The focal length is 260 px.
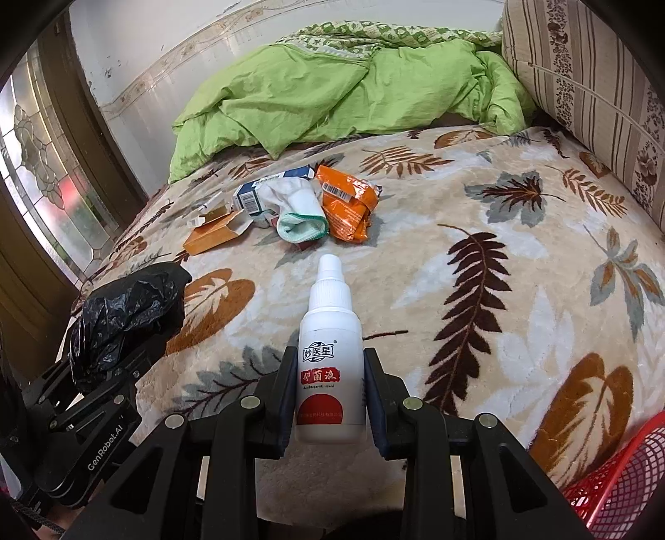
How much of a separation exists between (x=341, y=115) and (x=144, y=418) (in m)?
0.68

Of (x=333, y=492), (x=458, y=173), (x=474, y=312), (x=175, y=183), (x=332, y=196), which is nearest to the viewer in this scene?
(x=333, y=492)

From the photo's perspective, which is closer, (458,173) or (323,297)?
(323,297)

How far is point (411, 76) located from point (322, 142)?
287 mm

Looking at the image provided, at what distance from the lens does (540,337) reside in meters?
0.13

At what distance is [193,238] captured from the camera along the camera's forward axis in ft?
1.07

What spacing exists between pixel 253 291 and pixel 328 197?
0.12 m

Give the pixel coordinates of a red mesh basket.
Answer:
(619,478)

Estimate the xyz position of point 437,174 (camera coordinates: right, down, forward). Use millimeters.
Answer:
(158, -163, 320)

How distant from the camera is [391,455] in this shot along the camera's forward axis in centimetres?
6.5

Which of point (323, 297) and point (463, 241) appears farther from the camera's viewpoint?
point (463, 241)

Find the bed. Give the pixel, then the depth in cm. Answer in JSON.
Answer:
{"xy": [519, 300], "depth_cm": 15.9}

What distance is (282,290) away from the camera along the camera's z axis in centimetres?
24.1

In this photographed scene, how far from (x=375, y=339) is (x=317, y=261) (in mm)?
113

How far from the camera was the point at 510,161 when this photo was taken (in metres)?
0.30

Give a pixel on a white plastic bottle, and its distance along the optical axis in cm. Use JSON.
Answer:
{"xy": [330, 352], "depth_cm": 10.3}

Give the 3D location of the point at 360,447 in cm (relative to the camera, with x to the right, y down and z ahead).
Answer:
(2.0, 9.9, 13.4)

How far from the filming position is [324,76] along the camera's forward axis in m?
0.47

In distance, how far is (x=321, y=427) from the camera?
0.09 metres

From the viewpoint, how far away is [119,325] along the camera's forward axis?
114mm
